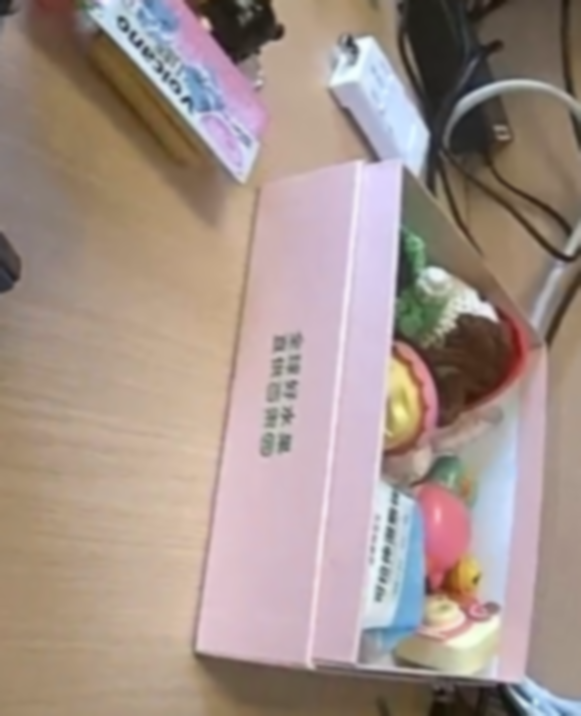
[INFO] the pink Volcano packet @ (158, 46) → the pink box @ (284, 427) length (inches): 5.8
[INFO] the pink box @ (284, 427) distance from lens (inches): 12.2
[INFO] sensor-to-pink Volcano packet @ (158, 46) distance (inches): 11.2
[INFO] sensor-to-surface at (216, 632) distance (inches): 11.7
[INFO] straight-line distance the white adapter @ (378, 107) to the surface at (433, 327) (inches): 5.7
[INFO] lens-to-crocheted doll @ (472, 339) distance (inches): 14.7
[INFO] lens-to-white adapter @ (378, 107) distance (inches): 17.4
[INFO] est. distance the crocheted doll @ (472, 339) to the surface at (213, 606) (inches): 6.5
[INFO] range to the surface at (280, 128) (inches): 15.6
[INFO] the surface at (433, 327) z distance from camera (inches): 14.3
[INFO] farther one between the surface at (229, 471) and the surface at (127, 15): surface at (229, 471)
